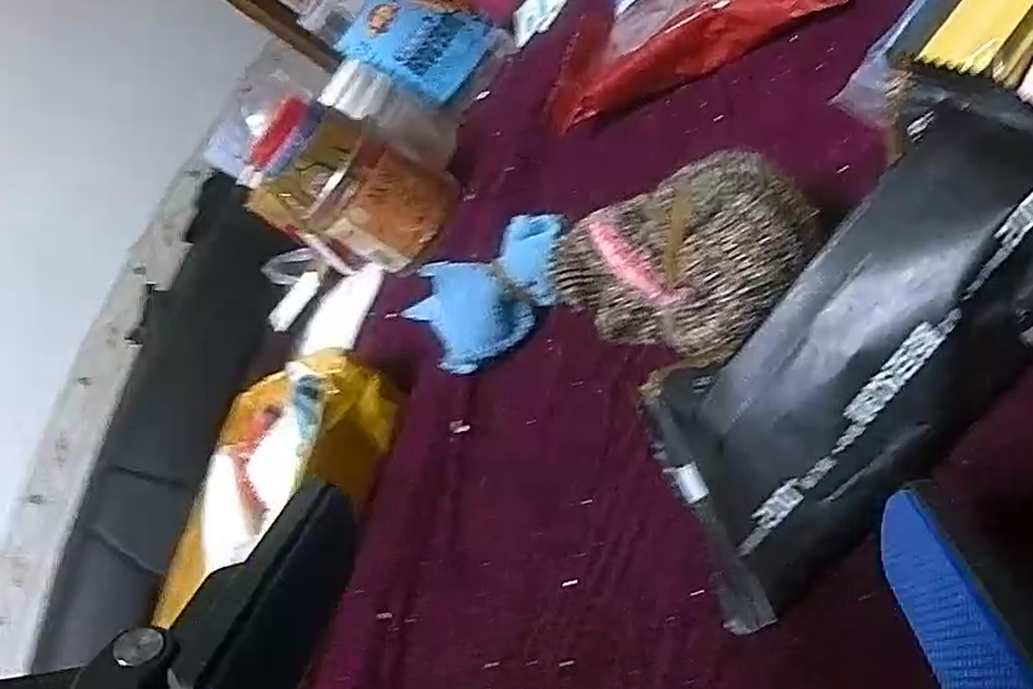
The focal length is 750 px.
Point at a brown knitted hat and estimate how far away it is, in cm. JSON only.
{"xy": [697, 255], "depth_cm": 19.3}
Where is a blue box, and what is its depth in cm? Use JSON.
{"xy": [431, 49], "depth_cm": 54.8}
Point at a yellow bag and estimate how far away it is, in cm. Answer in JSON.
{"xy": [297, 437], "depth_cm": 36.4}
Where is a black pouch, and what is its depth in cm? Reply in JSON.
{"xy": [891, 364], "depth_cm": 13.9}
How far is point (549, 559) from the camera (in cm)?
22.9
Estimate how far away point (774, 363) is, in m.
0.15
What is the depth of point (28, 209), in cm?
128.0
